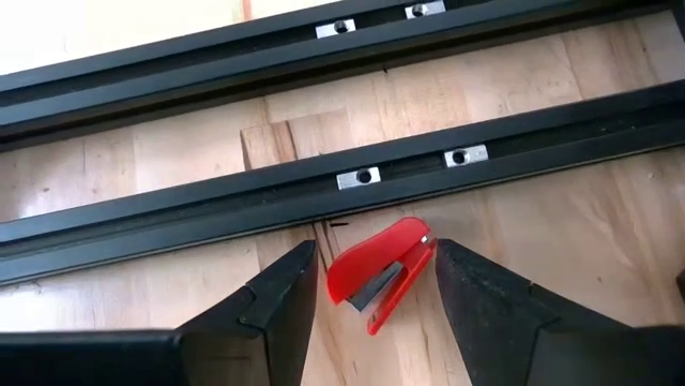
The surface at x=621, y=132 is how far from the camera (m)? -> approx. 0.112 meters
How far back from the lens is the surface at x=223, y=271 (m)? -> approx. 0.130 meters
I'd like to know how much farther the surface at x=625, y=59 is than the small red stapler at x=381, y=272 from where the camera is. (in m) -> approx. 0.022 meters
Give me the depth of the surface at x=21, y=122. (in m) -> approx. 0.125 meters
Give me the depth of the surface at x=547, y=262. (in m) -> approx. 0.129 meters
What's the distance to the surface at x=652, y=182 from the camera position (m)? -> approx. 0.129 meters
How far is the surface at x=493, y=65 from where the picture was taken (m)? -> approx. 0.137 meters
